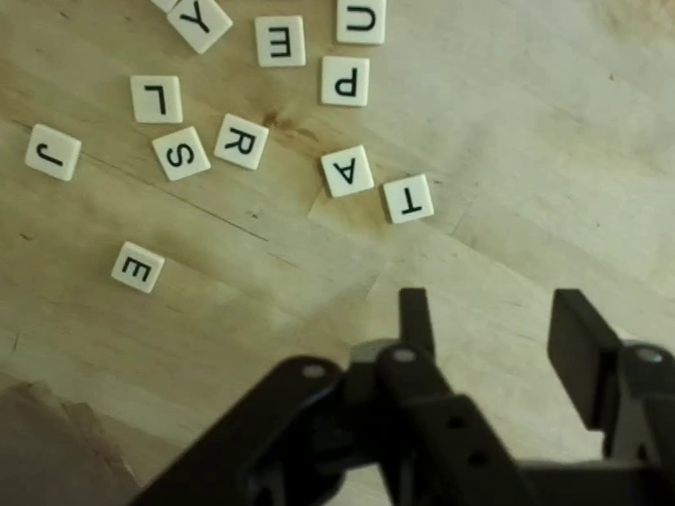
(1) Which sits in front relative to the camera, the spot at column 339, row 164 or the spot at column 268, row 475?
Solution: the spot at column 268, row 475
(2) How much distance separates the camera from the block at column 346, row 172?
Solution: 258 millimeters
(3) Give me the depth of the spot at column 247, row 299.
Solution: 283 millimeters
